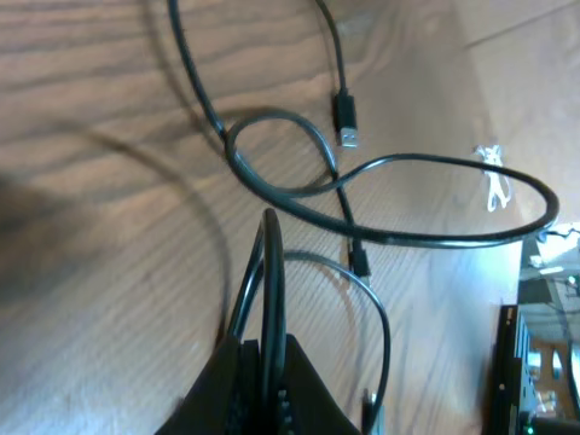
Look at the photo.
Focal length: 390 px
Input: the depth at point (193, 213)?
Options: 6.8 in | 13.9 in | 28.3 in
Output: 6.8 in
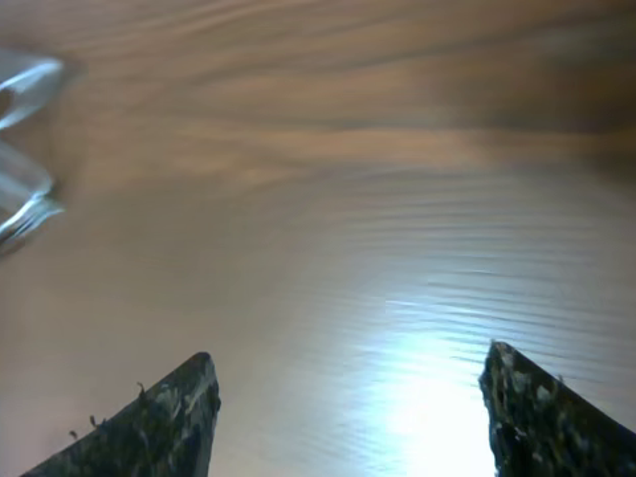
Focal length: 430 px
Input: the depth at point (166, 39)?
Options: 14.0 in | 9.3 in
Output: 9.3 in
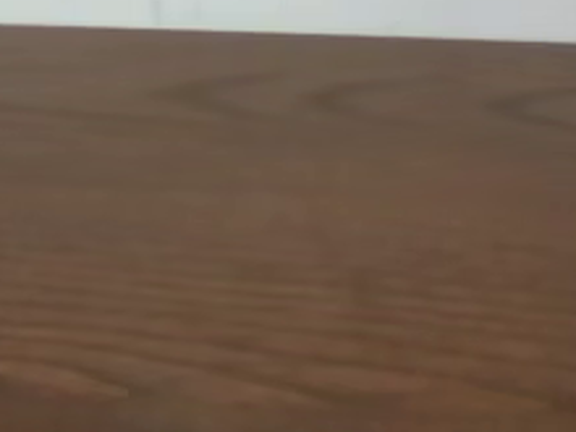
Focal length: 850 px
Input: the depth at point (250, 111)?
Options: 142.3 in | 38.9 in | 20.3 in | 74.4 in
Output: 20.3 in
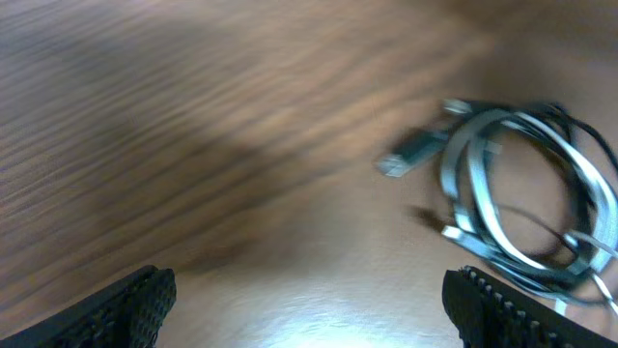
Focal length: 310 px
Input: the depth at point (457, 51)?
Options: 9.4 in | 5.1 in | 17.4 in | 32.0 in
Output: 9.4 in
